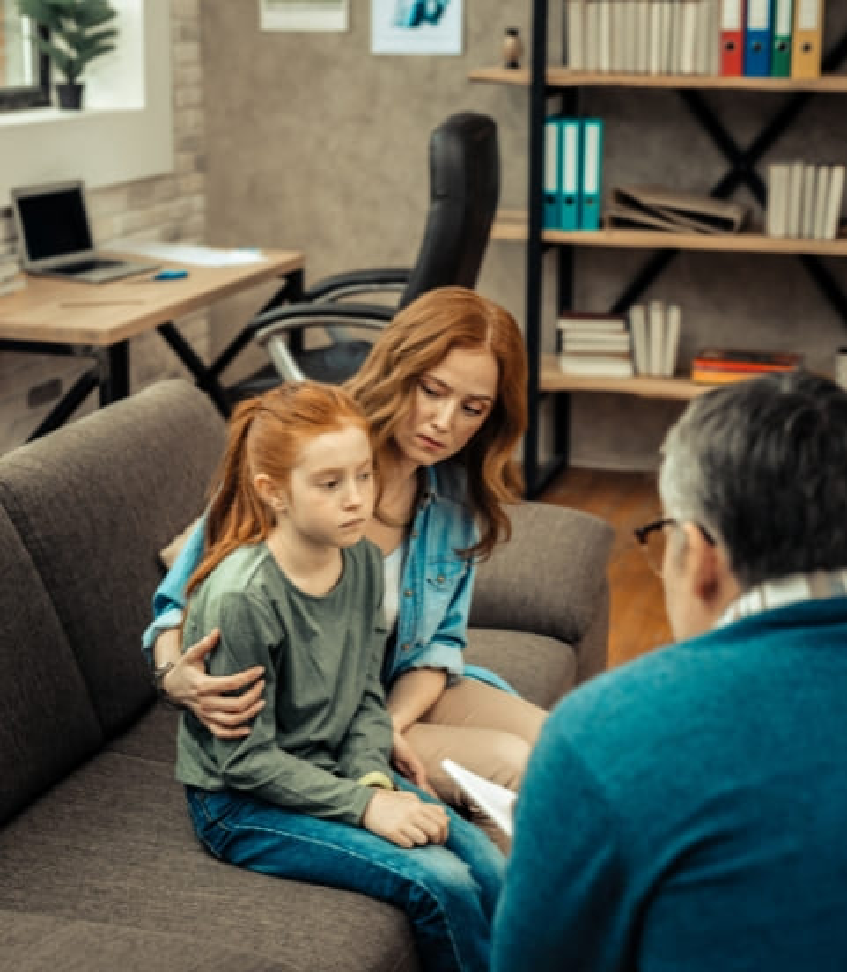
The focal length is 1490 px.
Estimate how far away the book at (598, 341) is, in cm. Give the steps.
Opposite edges: (558, 342), (630, 344)
Physical size ~ 22.2 cm
Size in pixels = sqrt((630 - 558)**2 + (344 - 342)**2) = 72 px
Distance from the camera = focal length * physical size / size in pixels = 1490 * 22.2 / 72 = 459.4 cm
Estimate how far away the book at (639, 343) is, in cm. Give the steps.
Opposite edges: (636, 304), (642, 375)
Physical size ~ 21.8 cm
Size in pixels = sqrt((642 - 636)**2 + (375 - 304)**2) = 71 px
Distance from the camera = focal length * physical size / size in pixels = 1490 * 21.8 / 71 = 457.5 cm
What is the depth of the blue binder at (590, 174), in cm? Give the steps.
Opposite edges: (593, 117), (590, 230)
Physical size ~ 33.0 cm
Size in pixels = sqrt((593 - 590)**2 + (230 - 117)**2) = 113 px
Distance from the camera = focal length * physical size / size in pixels = 1490 * 33.0 / 113 = 435.1 cm
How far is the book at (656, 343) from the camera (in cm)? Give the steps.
Opposite edges: (656, 300), (656, 376)
Physical size ~ 22.7 cm
Size in pixels = 376 - 300 = 76 px
Distance from the camera = focal length * physical size / size in pixels = 1490 * 22.7 / 76 = 445.0 cm
